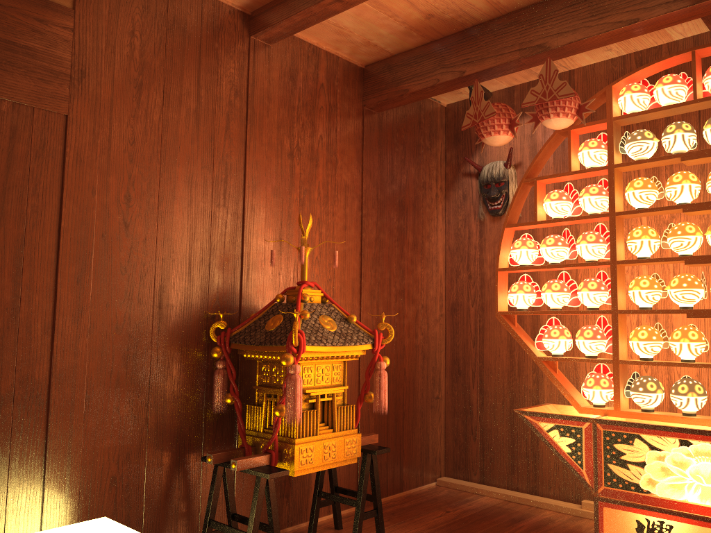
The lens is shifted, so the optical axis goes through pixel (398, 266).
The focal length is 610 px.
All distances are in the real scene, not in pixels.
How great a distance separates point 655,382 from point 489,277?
144 centimetres

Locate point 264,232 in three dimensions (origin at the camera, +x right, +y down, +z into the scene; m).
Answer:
(-0.65, -0.17, 2.99)

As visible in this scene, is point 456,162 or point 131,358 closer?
point 131,358

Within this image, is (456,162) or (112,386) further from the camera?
(456,162)

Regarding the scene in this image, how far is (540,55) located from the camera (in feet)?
9.50

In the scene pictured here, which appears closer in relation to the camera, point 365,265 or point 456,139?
point 365,265

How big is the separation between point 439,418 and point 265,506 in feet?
4.60

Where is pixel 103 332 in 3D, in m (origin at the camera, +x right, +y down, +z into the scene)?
(-1.15, 0.26, 2.39)

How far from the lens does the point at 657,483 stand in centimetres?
244

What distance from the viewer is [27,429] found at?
7.12ft

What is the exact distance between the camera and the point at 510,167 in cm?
383

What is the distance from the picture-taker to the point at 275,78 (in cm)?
311

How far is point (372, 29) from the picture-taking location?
3.18m

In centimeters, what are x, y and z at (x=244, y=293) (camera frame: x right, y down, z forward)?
(-72, 13, 289)

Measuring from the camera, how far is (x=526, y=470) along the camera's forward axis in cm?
363

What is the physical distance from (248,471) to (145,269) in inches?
36.3

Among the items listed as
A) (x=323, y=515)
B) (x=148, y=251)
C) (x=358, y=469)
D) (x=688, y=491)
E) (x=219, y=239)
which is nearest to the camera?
(x=688, y=491)

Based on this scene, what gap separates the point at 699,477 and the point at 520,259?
4.05ft

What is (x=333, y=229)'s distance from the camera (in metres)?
3.36

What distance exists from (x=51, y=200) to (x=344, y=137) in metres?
1.62

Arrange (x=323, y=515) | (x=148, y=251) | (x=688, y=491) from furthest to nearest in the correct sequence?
(x=323, y=515) → (x=148, y=251) → (x=688, y=491)

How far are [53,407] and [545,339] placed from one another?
2.09m

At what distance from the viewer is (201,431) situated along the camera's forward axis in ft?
8.81
